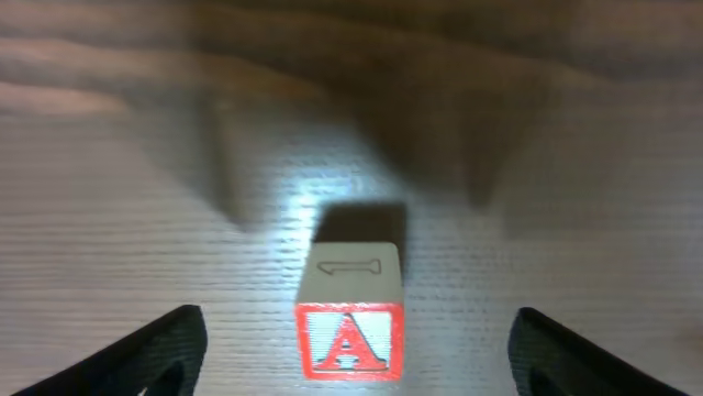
Where does the cube seen at column 348, row 319 sit relative to the end effector, in its frame, along all three axes in centimetres? Leave out the unit. Count right and up and forward as positive.
[+0.0, +0.3, -0.1]
